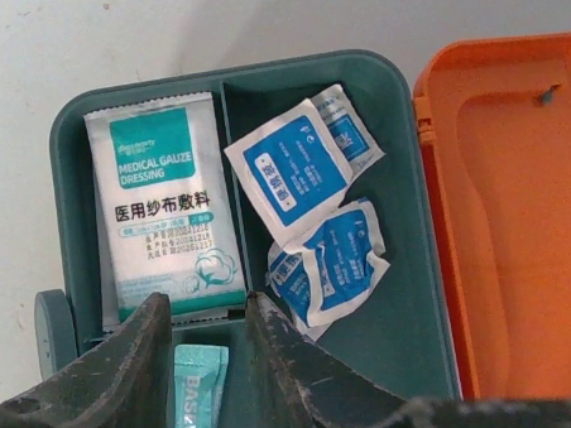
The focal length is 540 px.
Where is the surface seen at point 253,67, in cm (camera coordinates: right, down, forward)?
(-1.5, -6.3, 23.8)

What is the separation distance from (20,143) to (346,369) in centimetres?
33.3

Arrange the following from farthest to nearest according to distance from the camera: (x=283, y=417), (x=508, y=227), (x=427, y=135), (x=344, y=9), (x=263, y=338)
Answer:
1. (x=344, y=9)
2. (x=508, y=227)
3. (x=427, y=135)
4. (x=263, y=338)
5. (x=283, y=417)

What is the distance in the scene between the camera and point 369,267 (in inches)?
9.80

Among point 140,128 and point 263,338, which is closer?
point 263,338

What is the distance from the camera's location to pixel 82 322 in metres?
0.22

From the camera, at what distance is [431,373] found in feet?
0.78

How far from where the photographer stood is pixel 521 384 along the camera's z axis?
26.9 cm

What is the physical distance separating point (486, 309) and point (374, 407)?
0.649ft

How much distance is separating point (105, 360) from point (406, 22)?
348mm

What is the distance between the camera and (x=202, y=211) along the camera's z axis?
24.0 centimetres

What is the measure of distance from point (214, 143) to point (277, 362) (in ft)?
0.54

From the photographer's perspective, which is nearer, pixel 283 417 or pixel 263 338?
pixel 283 417

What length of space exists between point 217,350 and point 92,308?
2.33 inches

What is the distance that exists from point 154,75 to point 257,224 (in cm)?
17.3

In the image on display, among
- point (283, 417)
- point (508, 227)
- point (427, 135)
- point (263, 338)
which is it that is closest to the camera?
point (283, 417)

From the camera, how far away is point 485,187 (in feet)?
0.91

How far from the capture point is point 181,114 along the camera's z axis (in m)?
0.24

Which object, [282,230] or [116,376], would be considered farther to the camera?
[282,230]

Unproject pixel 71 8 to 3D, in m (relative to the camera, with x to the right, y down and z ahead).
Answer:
(-0.149, -0.144, 0.367)

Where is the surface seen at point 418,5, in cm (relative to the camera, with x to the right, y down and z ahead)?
(8.7, -13.9, 38.4)

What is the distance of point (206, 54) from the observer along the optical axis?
1.214ft

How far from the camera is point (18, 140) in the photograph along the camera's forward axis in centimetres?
35.4
